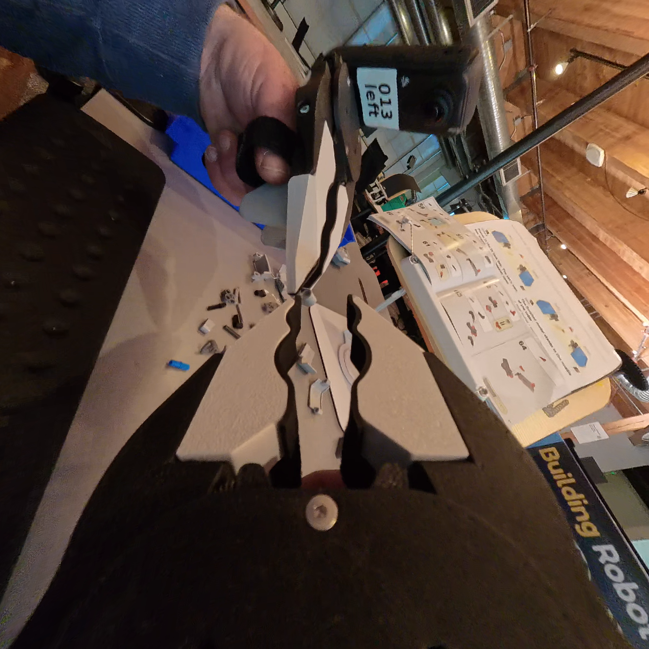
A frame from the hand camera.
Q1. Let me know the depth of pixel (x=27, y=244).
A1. 16.1 cm.

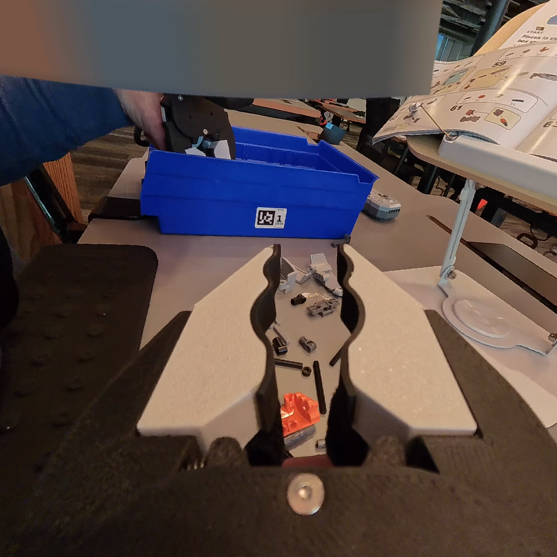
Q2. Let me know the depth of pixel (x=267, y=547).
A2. 4.4 cm.

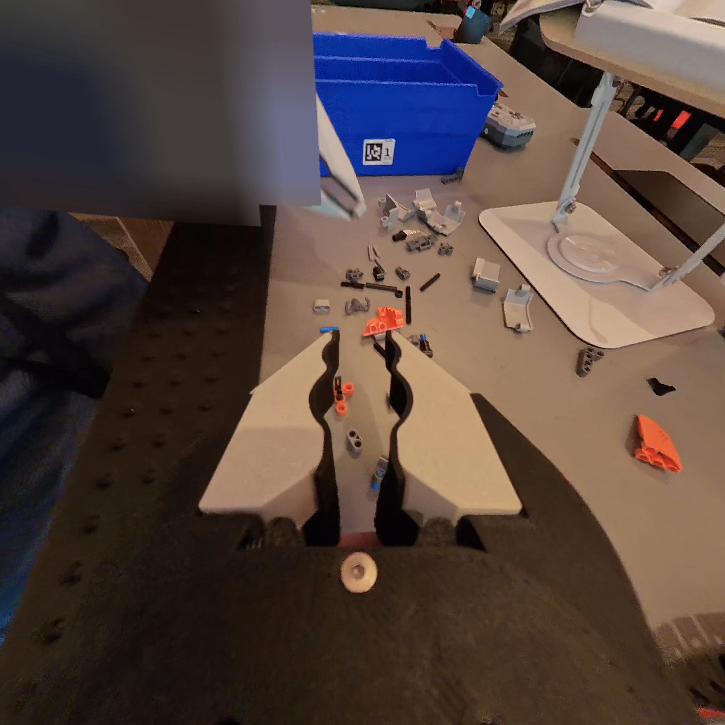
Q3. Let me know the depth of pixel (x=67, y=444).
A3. 20.7 cm.

